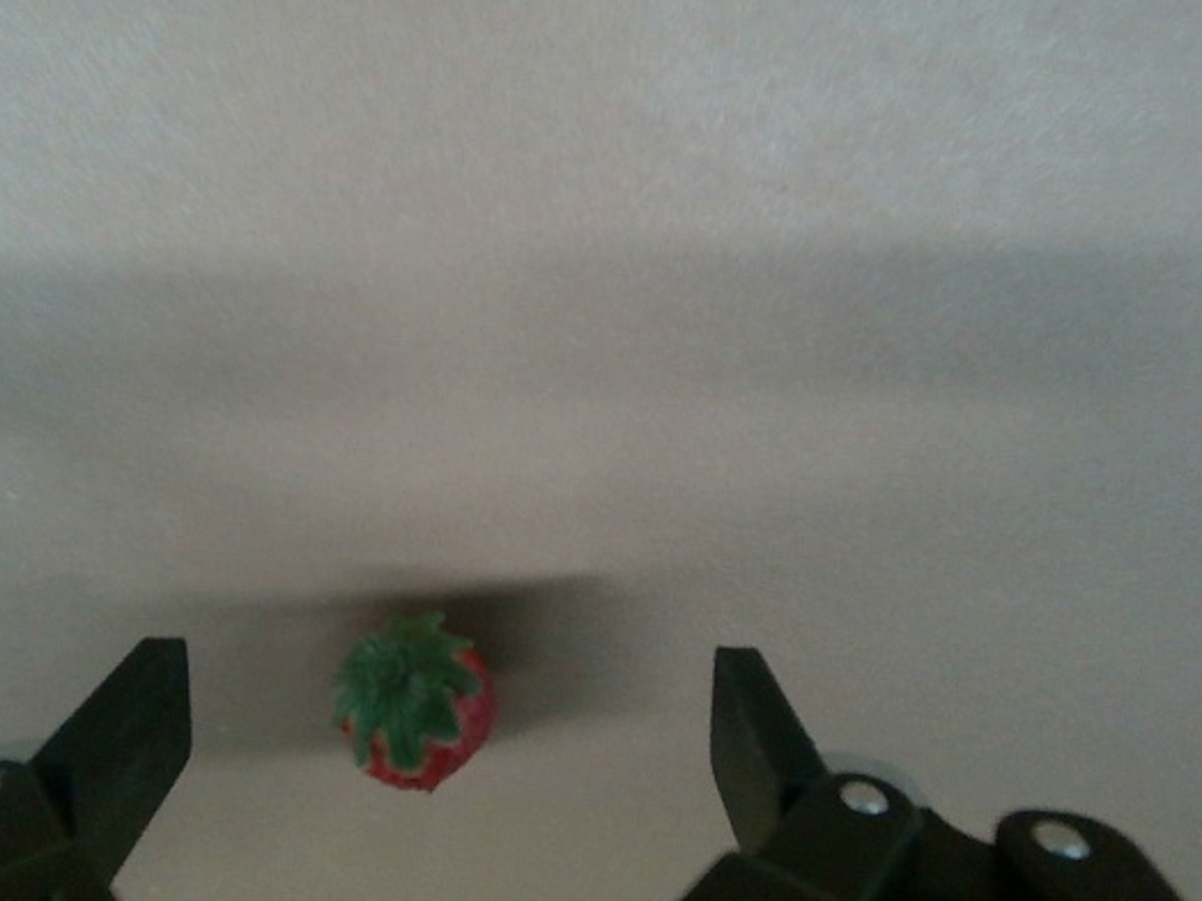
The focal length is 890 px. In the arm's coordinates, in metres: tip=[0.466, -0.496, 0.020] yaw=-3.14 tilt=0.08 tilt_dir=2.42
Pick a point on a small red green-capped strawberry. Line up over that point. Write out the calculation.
Small red green-capped strawberry: pixel (417, 692)
Spot straight below the gripper: (452, 667)
Error right in the picture ~ -0.007 m
Error up in the picture ~ -0.003 m
Picture right, in the arm's axes = (cos(yaw), sin(yaw)) = (cos(-3.14), sin(-3.14)) = (-1.000, -0.002)
Picture up, in the arm's axes = (-sin(yaw), cos(yaw)) = (0.002, -1.000)
Move = error right * picture right + error up * picture up = -0.007 * (-1.000, -0.002) + (-0.003) * (0.002, -1.000) = (0.007, 0.003) m
Target = tip + move = (0.466, -0.496) + (0.007, 0.003) = (0.473, -0.493) m
Distance to move = sqrt(0.007**2 + 0.003**2) = 0.008 m
Lined up already (within 0.02 m)? 0.008 < 0.02, so yes
